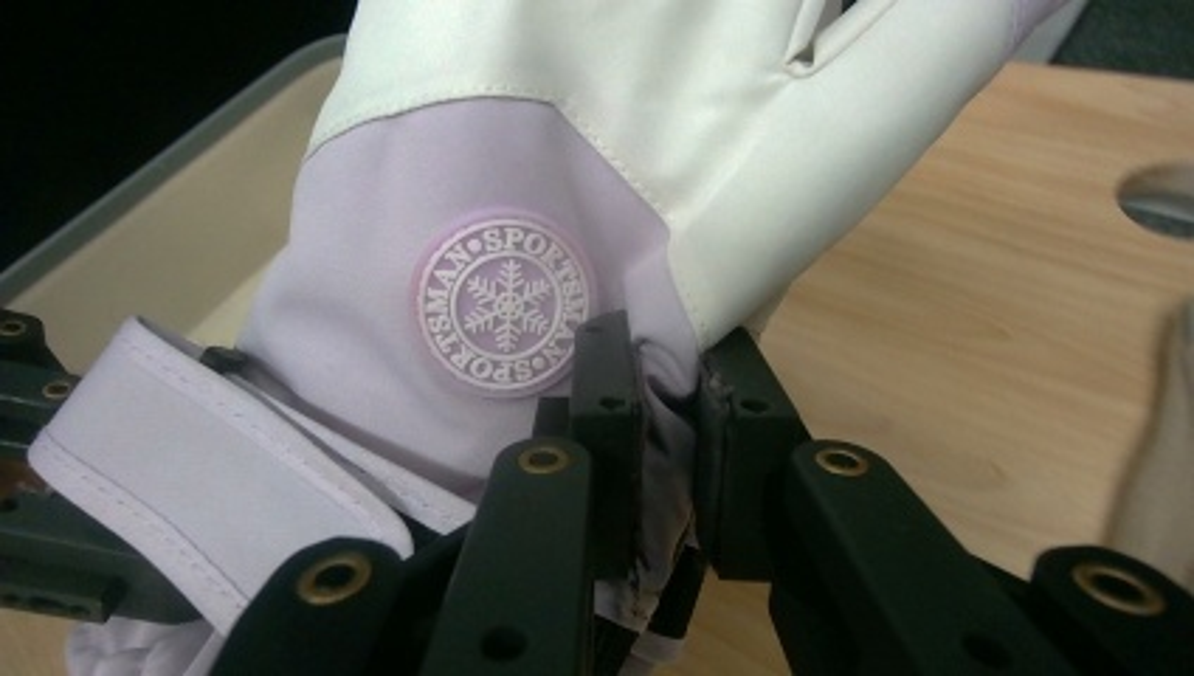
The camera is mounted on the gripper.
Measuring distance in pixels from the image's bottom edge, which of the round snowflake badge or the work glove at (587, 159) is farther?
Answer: The work glove.
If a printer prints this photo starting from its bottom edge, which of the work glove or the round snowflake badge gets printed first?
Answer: The round snowflake badge.
